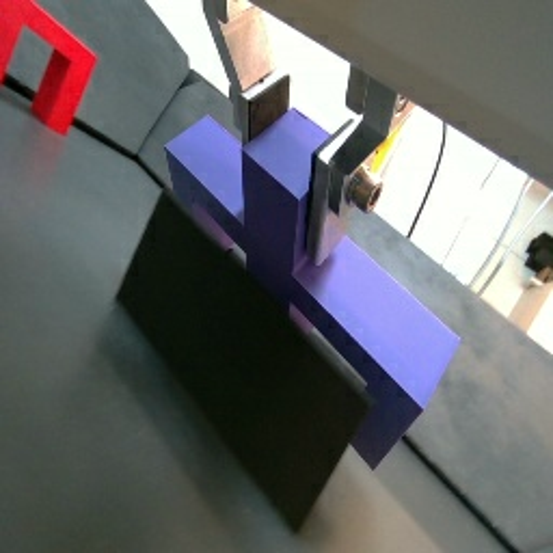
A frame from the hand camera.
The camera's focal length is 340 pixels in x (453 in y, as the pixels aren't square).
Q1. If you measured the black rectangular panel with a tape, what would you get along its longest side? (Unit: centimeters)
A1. 11.8 centimeters

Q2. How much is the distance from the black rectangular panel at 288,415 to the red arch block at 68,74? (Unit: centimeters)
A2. 32.2 centimeters

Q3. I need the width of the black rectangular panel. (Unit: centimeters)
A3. 5.1 centimeters

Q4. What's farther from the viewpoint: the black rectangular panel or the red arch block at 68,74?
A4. The red arch block

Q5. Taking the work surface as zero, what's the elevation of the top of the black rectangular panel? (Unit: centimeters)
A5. 4.6 centimeters

